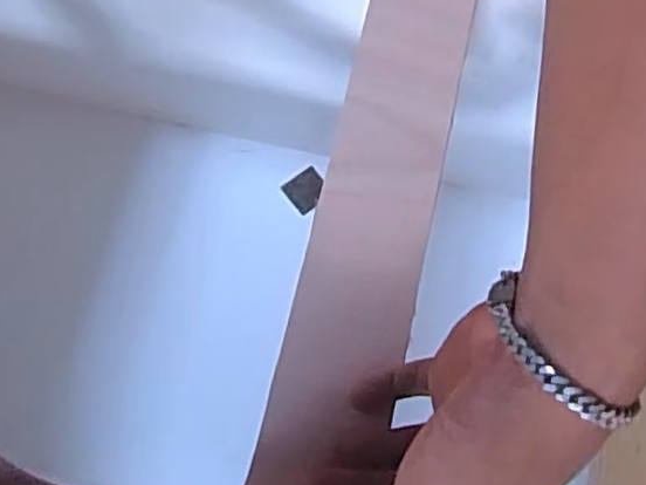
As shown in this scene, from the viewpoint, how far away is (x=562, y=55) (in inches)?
8.18

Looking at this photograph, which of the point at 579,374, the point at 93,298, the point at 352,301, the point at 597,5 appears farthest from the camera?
the point at 93,298

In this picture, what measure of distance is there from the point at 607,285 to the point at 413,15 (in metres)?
0.26

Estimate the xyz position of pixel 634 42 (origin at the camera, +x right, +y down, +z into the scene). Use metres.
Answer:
(0.080, -0.051, 0.183)

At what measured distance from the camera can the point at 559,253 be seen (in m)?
0.22

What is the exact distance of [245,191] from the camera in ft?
2.60

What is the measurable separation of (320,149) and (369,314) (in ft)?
1.40

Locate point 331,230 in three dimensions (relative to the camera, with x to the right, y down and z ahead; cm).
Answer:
(0.5, -0.7, 38.9)

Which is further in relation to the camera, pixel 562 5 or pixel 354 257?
pixel 354 257

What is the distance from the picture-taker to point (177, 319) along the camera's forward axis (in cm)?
75.4

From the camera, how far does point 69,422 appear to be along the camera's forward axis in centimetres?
68.6

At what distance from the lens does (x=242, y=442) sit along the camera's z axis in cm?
74.0

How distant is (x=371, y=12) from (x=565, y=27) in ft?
0.76

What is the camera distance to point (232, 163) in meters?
0.79

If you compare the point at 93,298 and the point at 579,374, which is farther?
the point at 93,298

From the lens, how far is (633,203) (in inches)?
7.74

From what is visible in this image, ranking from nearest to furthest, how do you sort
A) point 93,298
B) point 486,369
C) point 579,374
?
point 579,374 < point 486,369 < point 93,298

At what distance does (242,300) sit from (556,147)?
23.13 inches

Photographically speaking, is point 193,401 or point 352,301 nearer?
point 352,301

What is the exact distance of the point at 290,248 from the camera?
791mm

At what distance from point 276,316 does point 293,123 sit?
20.1 centimetres

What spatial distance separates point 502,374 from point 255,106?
52.9cm

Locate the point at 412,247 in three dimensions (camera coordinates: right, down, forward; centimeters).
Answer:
(4.7, 0.2, 38.3)
